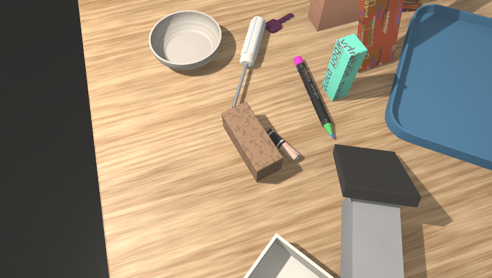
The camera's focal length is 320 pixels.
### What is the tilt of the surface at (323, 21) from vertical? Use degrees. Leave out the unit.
0

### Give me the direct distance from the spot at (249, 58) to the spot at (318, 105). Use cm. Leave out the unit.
10.1

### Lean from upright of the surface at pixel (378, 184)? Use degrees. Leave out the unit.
53

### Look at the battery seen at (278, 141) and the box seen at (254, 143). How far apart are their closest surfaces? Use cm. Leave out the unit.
0.4

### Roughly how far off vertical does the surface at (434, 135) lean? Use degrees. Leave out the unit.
90

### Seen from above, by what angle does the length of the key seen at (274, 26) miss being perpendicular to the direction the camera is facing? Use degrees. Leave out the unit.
37

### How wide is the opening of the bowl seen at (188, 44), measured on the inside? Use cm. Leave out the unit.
8.5

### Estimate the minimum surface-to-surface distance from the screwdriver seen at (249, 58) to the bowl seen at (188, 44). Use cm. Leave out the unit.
2.7

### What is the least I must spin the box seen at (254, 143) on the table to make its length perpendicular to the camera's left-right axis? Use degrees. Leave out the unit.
27

